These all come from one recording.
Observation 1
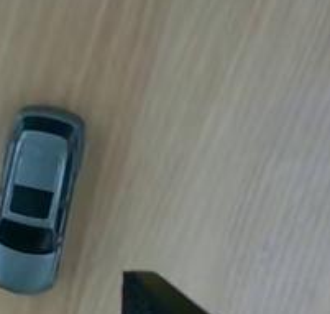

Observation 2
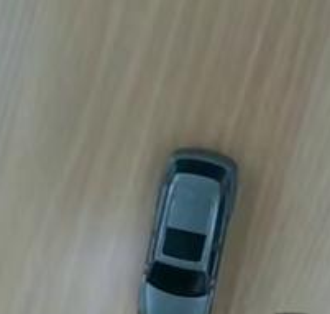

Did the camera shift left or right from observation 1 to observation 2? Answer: left
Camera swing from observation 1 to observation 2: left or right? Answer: left
